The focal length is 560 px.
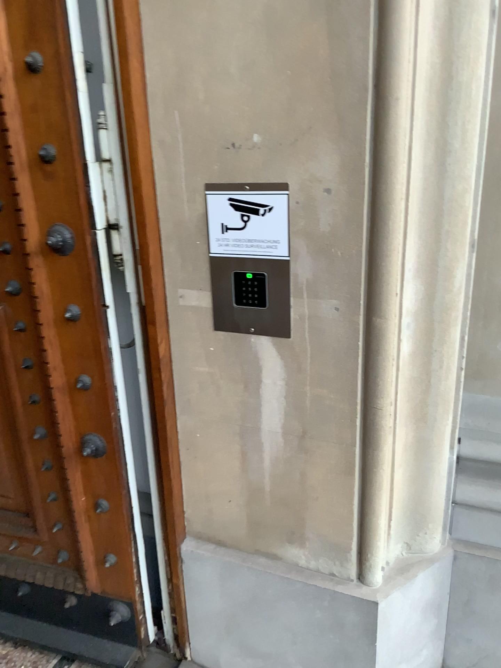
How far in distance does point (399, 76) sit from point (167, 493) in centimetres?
121

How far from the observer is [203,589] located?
1630 mm

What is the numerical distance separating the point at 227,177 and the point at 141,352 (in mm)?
514

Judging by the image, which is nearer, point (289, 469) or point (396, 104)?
point (396, 104)

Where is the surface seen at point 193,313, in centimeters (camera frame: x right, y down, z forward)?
(-14, -3, 138)

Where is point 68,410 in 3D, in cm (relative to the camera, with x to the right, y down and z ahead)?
(-49, 22, 149)

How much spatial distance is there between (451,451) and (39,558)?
4.24 feet

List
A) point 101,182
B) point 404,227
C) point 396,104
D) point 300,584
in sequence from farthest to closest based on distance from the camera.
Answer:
point 300,584 → point 101,182 → point 404,227 → point 396,104

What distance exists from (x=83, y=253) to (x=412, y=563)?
3.85 ft

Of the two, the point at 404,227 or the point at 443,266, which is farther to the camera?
the point at 443,266

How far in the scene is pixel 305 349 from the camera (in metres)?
1.28

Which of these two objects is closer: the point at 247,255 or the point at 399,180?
the point at 399,180

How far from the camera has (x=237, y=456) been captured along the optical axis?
1.47m

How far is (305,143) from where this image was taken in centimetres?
113

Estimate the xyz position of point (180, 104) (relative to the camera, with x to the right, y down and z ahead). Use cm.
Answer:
(-15, -49, 122)

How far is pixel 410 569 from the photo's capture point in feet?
4.86

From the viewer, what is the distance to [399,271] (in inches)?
47.1

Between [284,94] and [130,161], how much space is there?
1.26 feet

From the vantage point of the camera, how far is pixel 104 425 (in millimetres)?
1494

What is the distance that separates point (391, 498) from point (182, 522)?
24.0 inches

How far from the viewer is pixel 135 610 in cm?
170

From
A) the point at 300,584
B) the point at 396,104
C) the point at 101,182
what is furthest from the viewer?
the point at 300,584

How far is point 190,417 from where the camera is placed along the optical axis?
4.88 ft
